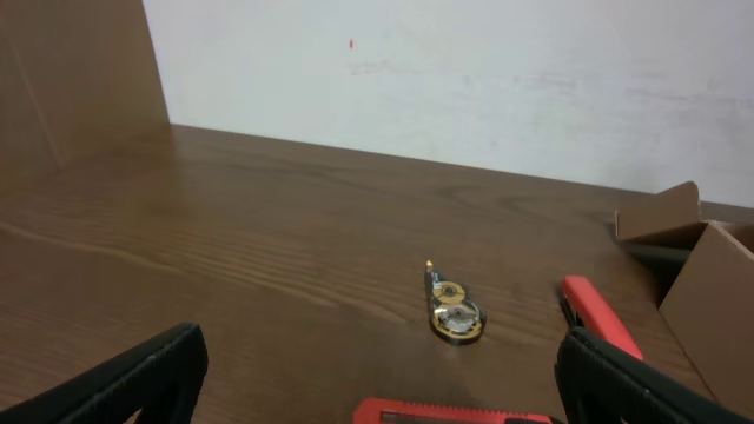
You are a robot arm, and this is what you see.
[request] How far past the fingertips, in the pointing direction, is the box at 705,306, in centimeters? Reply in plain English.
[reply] Depth-wise, along the approach, the box at 705,306 lies in front of the fingers by 16.6 centimeters.
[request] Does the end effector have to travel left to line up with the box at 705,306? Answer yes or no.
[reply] No.
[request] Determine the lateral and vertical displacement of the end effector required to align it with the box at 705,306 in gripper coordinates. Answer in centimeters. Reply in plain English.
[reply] To center the box at 705,306 on the tool axis, the gripper moves 25.7 centimeters right and 12.6 centimeters down.
